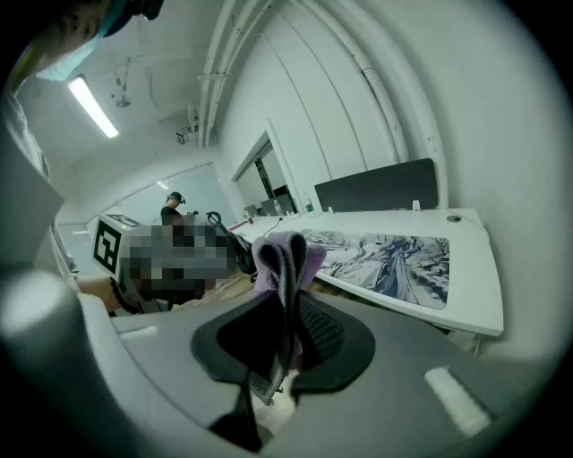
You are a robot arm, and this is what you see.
Q: From the camera, how far is the spot at pixel (x=259, y=161)? Answer in m. Leave out the unit.
A: 2.09
Q: Estimate the camera's range to the spot at pixel (x=229, y=108). Answer in m. Leave out the unit.
A: 1.74
Q: Of the two, the spot at pixel (x=279, y=252) and the spot at pixel (x=212, y=128), which one is farther back?
A: spot at pixel (x=212, y=128)
